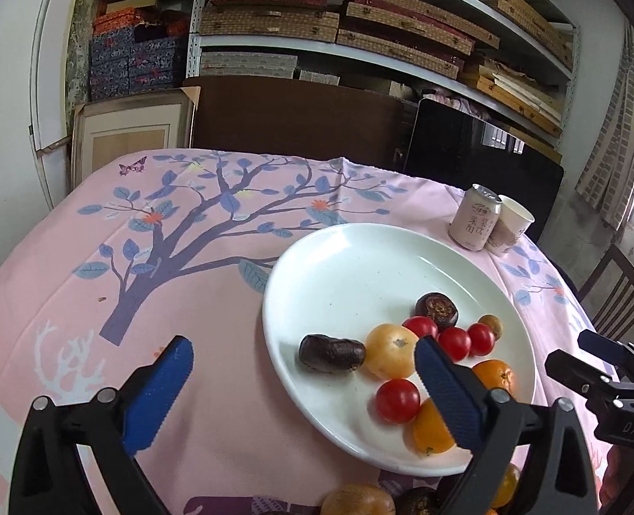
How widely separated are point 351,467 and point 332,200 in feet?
1.120

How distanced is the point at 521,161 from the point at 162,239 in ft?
4.595

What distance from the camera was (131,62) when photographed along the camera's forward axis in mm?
771

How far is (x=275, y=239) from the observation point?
302mm

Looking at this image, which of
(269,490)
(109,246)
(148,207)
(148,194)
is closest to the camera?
(269,490)

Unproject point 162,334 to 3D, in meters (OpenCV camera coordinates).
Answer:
(-0.120, 0.060, 0.181)

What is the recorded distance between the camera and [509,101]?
850 mm

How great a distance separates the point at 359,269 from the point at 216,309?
0.143m

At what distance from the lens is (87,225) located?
251mm

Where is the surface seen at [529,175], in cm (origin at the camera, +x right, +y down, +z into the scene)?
(104.8, -40.5, 99.0)

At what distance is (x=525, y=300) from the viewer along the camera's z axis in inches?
11.55

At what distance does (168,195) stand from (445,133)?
1.011 m

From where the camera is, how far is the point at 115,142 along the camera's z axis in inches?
32.96

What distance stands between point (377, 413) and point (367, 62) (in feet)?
3.701

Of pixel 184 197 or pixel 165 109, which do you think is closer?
pixel 184 197

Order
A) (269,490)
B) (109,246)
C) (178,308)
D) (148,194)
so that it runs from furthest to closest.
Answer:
(148,194), (109,246), (178,308), (269,490)

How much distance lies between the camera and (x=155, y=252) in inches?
9.77

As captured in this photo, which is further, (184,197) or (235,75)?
(235,75)

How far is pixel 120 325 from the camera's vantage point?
0.571ft

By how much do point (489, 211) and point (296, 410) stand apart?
354 mm

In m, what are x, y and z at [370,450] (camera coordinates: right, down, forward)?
(0.031, 0.105, 0.119)

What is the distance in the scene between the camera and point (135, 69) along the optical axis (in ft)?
2.608

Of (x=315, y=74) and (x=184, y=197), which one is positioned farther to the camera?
(x=315, y=74)
